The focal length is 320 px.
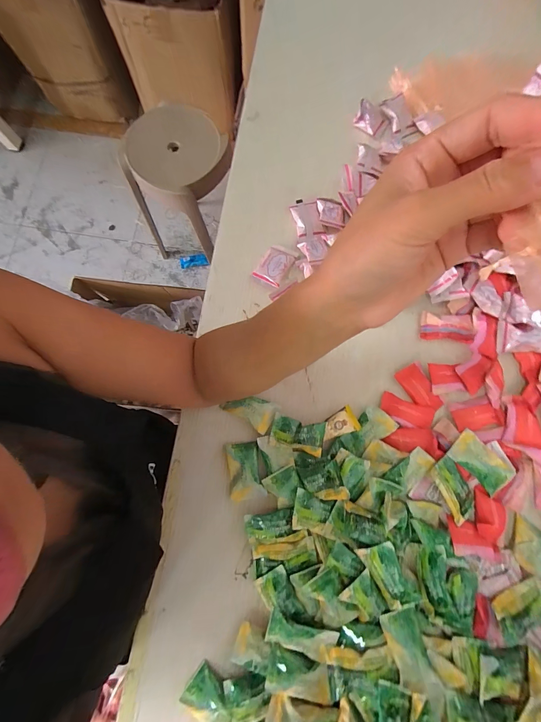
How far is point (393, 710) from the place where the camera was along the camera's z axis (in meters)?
0.289

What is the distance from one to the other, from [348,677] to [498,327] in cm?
42.4

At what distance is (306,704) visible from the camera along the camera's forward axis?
1.043 ft

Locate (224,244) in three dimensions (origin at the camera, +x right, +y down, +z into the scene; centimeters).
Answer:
(-6.1, -15.6, 42.2)

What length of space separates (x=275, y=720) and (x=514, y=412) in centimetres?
41.3

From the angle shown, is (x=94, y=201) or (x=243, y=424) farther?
(x=94, y=201)

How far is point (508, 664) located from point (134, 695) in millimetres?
379

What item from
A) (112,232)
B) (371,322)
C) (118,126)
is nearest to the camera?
(371,322)

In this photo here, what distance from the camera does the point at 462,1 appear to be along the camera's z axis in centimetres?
78.5

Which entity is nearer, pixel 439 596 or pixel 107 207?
pixel 439 596

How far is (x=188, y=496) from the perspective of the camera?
38.0cm

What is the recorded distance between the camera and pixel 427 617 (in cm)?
34.1

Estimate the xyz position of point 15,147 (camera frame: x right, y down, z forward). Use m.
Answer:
(-1.191, -0.999, 1.477)

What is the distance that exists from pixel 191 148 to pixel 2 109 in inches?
47.27

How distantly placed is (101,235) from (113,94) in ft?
2.054

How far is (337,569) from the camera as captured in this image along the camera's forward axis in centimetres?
33.4

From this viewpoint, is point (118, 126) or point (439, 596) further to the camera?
point (118, 126)

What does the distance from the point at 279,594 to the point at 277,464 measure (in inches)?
5.29

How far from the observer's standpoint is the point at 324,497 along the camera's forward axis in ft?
1.159

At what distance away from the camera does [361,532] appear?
33.2 centimetres

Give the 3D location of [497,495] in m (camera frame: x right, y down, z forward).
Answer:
(0.261, 0.155, 0.364)

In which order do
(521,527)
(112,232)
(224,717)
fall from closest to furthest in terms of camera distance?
(224,717), (521,527), (112,232)

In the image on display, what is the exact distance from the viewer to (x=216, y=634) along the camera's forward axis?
0.352m
